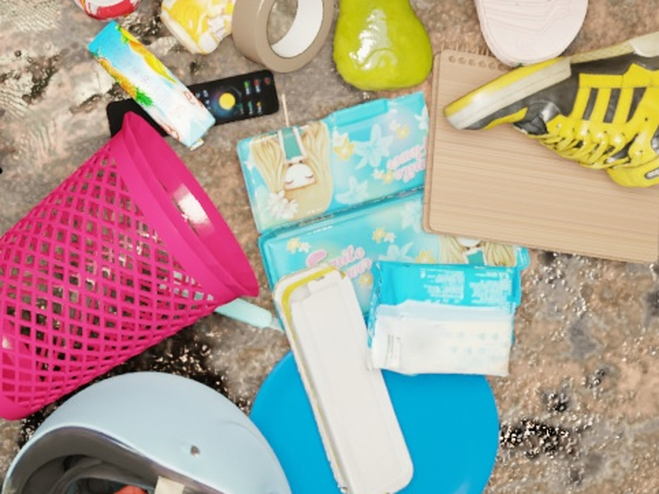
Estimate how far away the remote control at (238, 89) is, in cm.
110.9
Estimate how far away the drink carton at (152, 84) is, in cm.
107.7
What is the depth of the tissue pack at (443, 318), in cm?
104.5
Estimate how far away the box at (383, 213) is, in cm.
109.3
